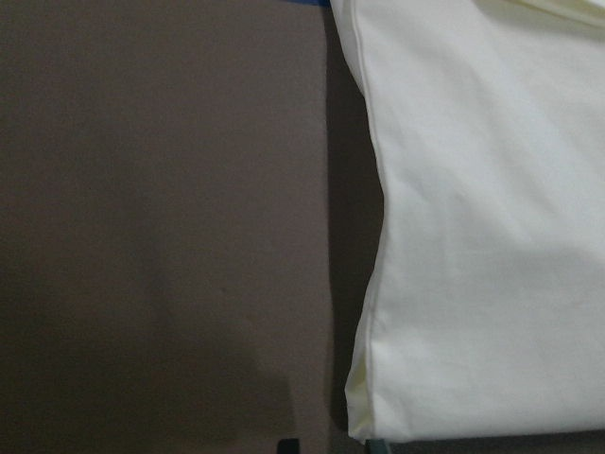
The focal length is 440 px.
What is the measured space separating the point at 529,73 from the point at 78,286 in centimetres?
25.9

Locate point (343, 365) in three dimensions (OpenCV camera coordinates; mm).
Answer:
(18, 60, 196)

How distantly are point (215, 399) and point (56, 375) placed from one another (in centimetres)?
6.1

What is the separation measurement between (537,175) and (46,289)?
0.789 feet

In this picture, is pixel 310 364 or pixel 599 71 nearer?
pixel 310 364

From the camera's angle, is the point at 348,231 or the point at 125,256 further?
the point at 348,231

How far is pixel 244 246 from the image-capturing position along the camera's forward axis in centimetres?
19.6

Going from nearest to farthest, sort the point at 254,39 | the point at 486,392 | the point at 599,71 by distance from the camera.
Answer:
the point at 486,392 → the point at 254,39 → the point at 599,71

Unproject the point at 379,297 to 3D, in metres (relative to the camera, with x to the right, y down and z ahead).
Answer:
(0.033, 0.030, 0.192)

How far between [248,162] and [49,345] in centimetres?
11.1

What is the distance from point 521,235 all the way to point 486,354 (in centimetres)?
5.9

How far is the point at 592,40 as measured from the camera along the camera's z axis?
0.274 meters

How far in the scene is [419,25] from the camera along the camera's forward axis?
0.775 feet

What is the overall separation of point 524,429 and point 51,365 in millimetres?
202

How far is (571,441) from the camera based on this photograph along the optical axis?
21.1 centimetres

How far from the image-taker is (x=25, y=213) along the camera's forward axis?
0.584 ft

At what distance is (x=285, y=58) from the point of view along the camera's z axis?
22.1cm

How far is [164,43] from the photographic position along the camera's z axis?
0.207 meters

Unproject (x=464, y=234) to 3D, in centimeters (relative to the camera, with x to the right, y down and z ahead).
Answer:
(7.5, 0.2, 20.5)

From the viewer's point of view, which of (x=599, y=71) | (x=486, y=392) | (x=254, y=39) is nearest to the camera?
(x=486, y=392)

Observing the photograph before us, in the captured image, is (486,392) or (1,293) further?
(486,392)

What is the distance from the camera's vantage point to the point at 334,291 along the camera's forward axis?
0.661 feet

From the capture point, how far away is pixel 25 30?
0.193m
